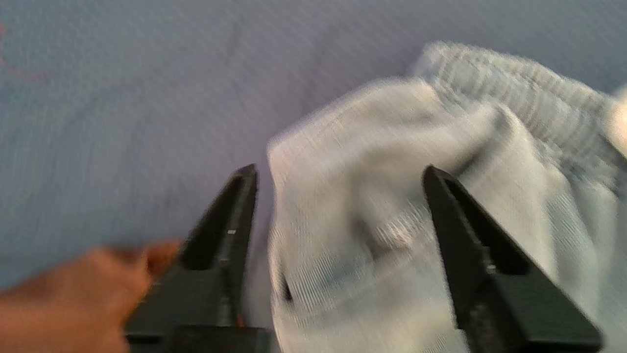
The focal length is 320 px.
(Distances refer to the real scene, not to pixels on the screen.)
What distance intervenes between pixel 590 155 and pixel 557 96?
30mm

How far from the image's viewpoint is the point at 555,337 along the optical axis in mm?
56

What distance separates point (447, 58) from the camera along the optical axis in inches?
5.68

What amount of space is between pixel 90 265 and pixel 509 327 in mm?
185

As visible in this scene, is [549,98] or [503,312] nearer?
[503,312]

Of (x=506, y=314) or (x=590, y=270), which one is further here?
(x=590, y=270)

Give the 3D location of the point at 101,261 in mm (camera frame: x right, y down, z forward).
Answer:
(-110, 43, 160)

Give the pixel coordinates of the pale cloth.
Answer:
(392,147)

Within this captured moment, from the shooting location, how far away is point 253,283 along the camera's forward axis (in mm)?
163

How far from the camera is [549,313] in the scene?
60 millimetres

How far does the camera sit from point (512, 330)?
60mm

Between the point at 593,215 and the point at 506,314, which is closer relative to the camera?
the point at 506,314

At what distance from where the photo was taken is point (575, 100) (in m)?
0.135

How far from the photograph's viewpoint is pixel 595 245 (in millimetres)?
132

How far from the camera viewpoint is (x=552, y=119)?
13.8 centimetres

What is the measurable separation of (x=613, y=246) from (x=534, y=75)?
0.263 ft

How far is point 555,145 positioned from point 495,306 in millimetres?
110

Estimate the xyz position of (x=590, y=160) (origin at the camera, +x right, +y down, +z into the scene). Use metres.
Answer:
(0.123, -0.008, 0.139)
